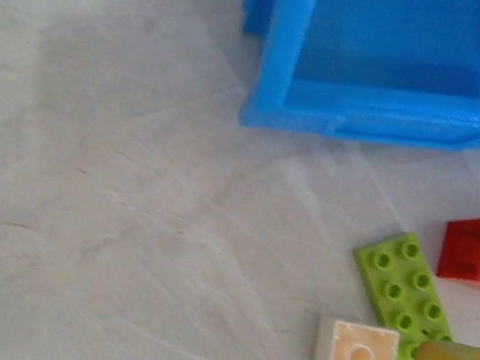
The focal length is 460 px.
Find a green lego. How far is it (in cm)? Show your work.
Pixel: (395, 272)
Edge pixels: (375, 310), (434, 288)
Size in pixels = √((434 - 375)² + (310 - 288)²) = 63 px
Real size ≈ 3.3 cm
Distance from the camera = focal length · real size / size in pixels = 460 · 3.3 / 63 = 24.1 cm
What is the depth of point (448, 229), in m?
0.24
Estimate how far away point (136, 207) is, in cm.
23.8
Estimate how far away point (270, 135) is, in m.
0.25
